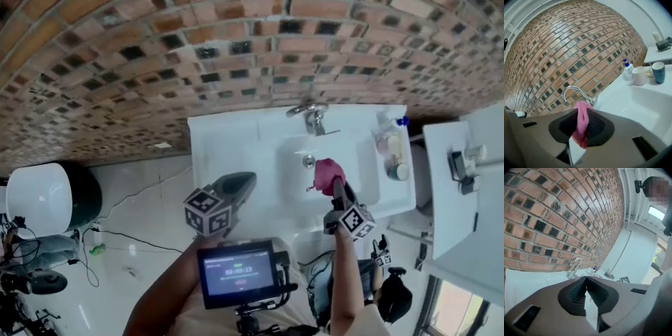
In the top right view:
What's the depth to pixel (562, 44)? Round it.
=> 32 centimeters
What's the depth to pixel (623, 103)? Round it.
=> 27 centimeters
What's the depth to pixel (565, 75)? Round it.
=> 36 centimeters
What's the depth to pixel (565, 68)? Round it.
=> 36 centimeters
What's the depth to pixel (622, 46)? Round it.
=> 40 centimeters
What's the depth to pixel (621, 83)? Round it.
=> 39 centimeters
